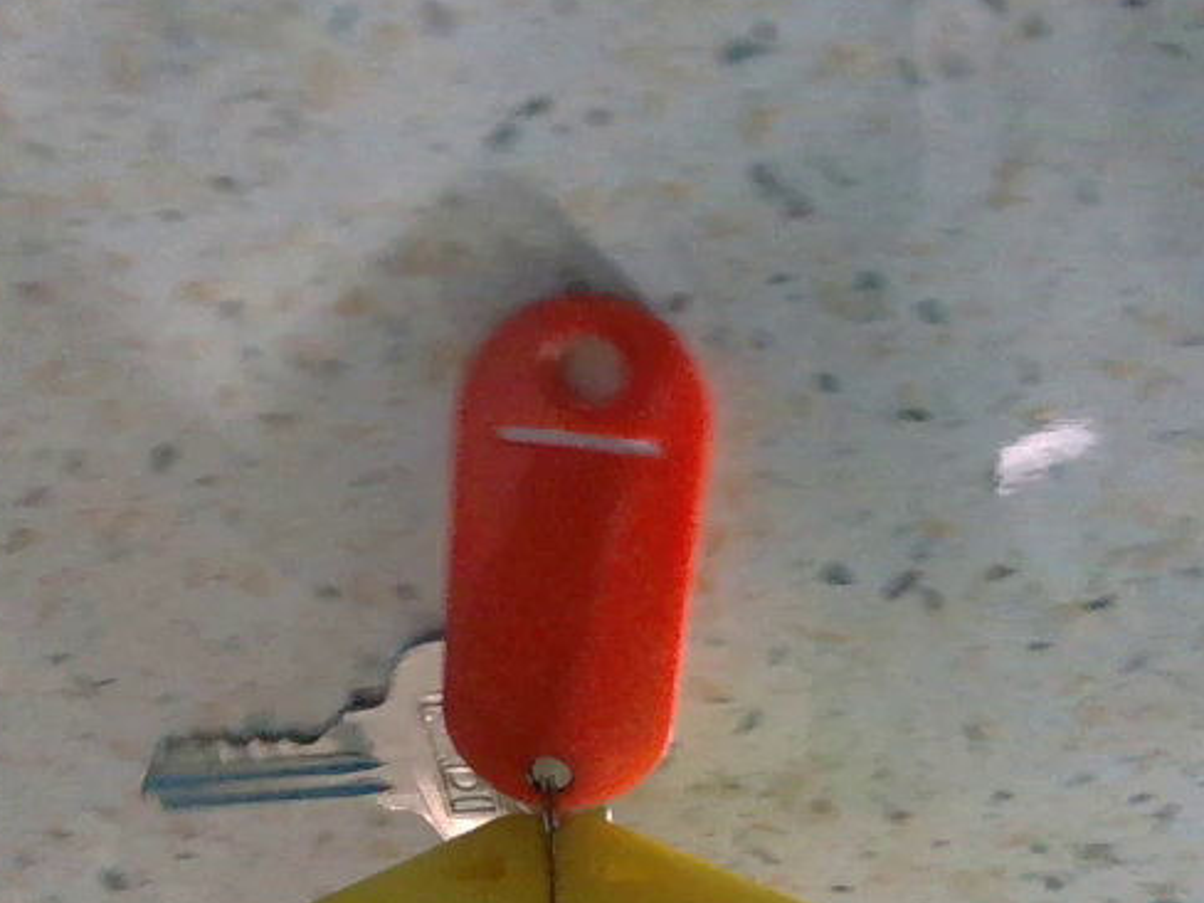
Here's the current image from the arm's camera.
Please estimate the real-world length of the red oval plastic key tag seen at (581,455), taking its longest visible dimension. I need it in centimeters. Roughly 4 cm.
